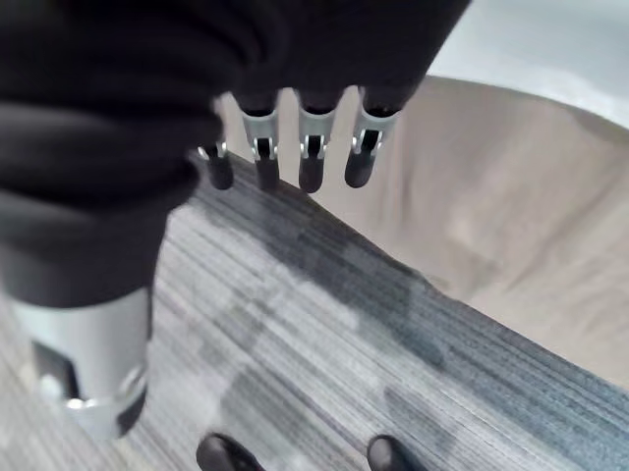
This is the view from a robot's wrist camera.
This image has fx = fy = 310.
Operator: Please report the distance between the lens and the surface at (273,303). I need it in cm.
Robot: 75.9
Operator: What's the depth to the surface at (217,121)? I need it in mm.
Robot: 86
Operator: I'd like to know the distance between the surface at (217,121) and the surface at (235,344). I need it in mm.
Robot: 743
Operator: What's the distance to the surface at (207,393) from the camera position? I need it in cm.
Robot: 74.8
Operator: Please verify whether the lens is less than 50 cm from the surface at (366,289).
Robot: nope
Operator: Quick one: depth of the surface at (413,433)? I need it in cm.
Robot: 59.1
